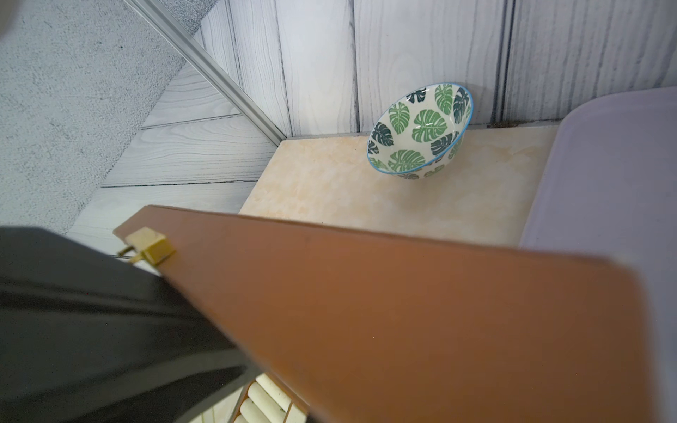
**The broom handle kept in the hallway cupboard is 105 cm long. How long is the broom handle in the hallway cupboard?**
The broom handle is 105 cm long.

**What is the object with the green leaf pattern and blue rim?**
a bowl

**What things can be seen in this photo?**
a bowl, a brown flat object, a pale purple panel, white planks

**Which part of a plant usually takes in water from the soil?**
The roots usually take in water from the soil.

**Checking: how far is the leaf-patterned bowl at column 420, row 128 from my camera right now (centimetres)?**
31.1 cm

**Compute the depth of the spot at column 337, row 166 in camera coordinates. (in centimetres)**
42.1 cm

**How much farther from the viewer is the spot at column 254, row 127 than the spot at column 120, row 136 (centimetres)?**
10.9 cm

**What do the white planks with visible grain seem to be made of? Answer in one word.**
wood

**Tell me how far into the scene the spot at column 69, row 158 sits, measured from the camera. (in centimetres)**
41.7 cm

